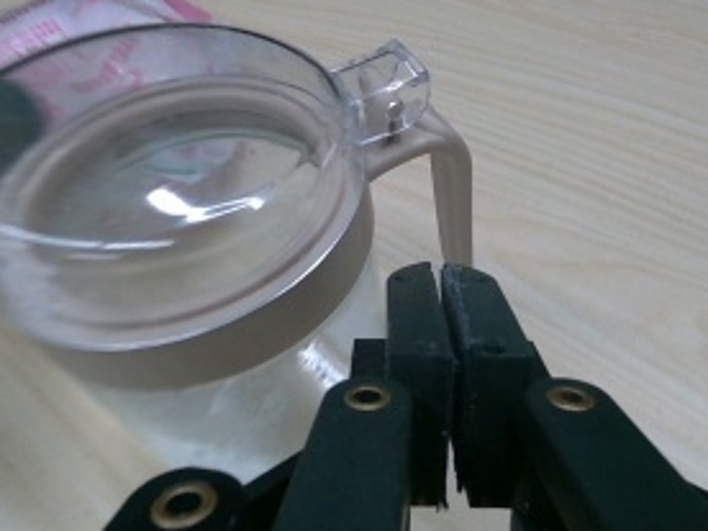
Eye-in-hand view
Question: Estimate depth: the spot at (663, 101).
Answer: 0.265m.

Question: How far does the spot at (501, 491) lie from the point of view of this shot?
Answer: 0.076m.

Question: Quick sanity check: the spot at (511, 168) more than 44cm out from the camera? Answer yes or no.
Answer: No.

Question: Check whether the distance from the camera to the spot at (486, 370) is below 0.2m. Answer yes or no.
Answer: Yes.

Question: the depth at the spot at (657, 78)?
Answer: 0.278m.

